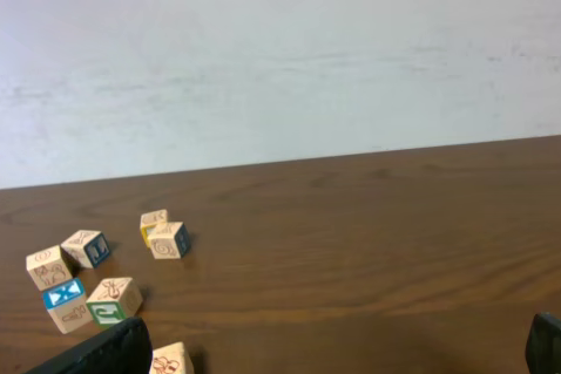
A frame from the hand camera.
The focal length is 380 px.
[request] Depth reading at the blue-faced cube at (65, 299)? Answer in cm. Round it. Spell it out.
[reply] Thirty-two centimetres.
[request] What's the camera's distance to the red drawing at (166, 367)? Answer in cm. Round it. Spell it out.
[reply] Twenty-six centimetres.
[request] Is moving up or moving down in the wrist cam view what aims the gripper at the red drawing at (166, 367)?
[reply] Down.
[request] Test item: indicate whether the blue-faced cube at (65, 299) is located left or right of the gripper.
[reply] Left.
[request] The red drawing at (166, 367), relative to the gripper: left side or right side?
[reply] Left.
